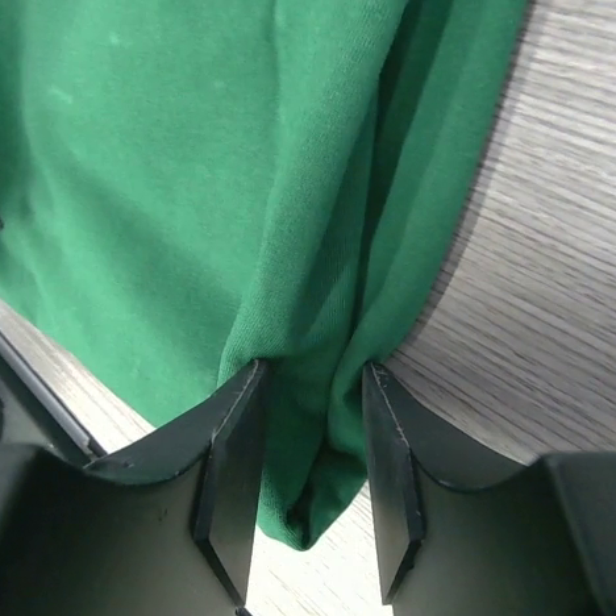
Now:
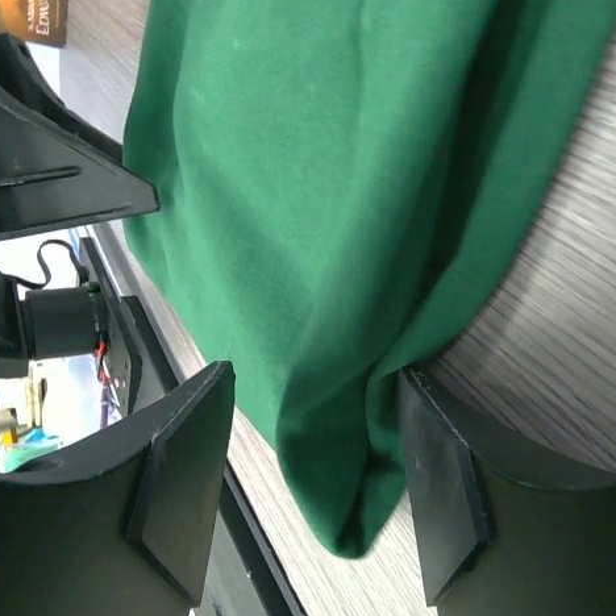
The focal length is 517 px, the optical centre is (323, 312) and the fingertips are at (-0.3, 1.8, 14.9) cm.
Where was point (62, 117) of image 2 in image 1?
out of view
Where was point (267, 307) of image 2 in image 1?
[182, 315]
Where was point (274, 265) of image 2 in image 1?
[182, 270]
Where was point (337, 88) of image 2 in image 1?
[250, 85]
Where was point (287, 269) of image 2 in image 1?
[198, 273]
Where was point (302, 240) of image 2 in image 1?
[213, 241]
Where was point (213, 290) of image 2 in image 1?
[111, 305]
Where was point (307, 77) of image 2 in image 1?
[212, 74]
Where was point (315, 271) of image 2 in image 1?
[232, 271]
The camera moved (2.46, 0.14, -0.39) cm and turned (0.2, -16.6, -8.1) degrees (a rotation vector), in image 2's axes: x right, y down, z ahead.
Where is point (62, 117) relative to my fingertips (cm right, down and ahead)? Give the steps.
In image 1: out of view, so can't triangulate
Depth by eye: about 27.9 cm
Right of the camera = (x - centre x) * depth / focal length = (62 - 323) * 27.9 / 517 = -14.1 cm
Down from the camera = (y - centre y) * depth / focal length = (117 - 312) * 27.9 / 517 = -10.5 cm
From the fingertips = (right, down, depth) - fingertips = (-14.1, -10.5, 27.9) - (-0.3, 1.8, 14.9) = (-13.8, -12.3, 13.0) cm
Would the fingertips close on that exact spot? no
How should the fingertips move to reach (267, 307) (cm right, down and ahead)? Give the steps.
In image 1: (182, 315)
Lens distortion: small
Corrected for the turn = (182, 315) rotated by (-0.2, 16.6, 8.1) degrees = (335, 308)
Disparity in x = 335 - 267 = 68 px
Pixels from centre = 335 - 323 = 12 px
Depth = (focal length * move right - pixels from centre * move ahead) / disparity = (517 * 2.46 - 12 * (-0.39)) / 68 = (1271.82 - (-4.68)) / 68 = 1276.5 / 68 = 18.8 cm
Right of the camera = (x - centre x) * depth / focal length = (267 - 323) * 18.8 / 517 = -2.0 cm
Down from the camera = (y - centre y) * depth / focal length = (307 - 312) * 18.8 / 517 = -0.2 cm
From the fingertips = (right, down, depth) - fingertips = (-2.0, -0.2, 18.8) - (-0.3, 1.8, 14.9) = (-1.7, -2.0, 3.9) cm
Would the fingertips close on that exact spot? no
